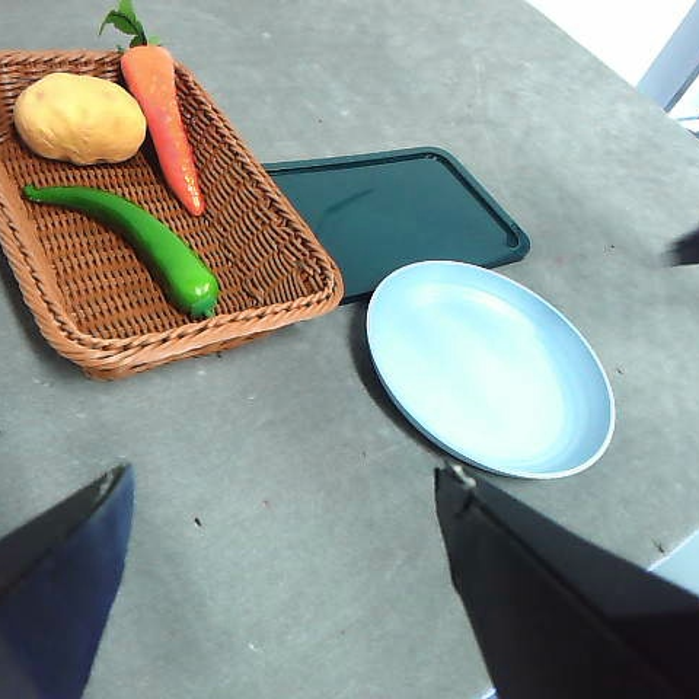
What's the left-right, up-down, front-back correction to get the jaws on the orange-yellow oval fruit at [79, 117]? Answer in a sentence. The gripper-frame move from the fingertips to the orange-yellow oval fruit at [79, 117] is 14.8 cm to the left, 6.1 cm up and 39.4 cm forward.
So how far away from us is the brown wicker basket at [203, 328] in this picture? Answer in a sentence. The distance from the camera to the brown wicker basket at [203, 328] is 37.8 cm.
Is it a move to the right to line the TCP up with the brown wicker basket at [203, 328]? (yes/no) No.
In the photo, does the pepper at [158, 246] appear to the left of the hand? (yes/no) Yes.
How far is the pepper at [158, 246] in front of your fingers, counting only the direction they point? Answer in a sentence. The approach-axis offset between the TCP and the pepper at [158, 246] is 33.1 cm.
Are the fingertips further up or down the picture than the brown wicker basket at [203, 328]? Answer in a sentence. In the picture, the fingertips appear further down.
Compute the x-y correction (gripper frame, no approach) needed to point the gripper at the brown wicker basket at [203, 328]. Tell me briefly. Go 4.9 cm to the left and 5.0 cm down.
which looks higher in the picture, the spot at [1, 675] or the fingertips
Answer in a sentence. In the picture, the fingertips appear higher than the spot at [1, 675].
